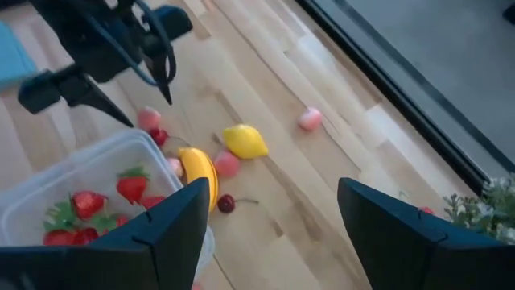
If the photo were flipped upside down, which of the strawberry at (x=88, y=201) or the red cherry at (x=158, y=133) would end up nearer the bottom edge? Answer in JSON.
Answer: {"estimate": "the red cherry"}
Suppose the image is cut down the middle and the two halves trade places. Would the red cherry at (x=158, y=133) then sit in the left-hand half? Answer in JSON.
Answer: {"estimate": "no"}
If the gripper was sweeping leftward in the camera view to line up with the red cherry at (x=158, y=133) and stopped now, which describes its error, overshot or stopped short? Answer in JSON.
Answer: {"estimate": "stopped short"}
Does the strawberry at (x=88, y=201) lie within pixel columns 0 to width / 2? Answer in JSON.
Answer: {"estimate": "yes"}
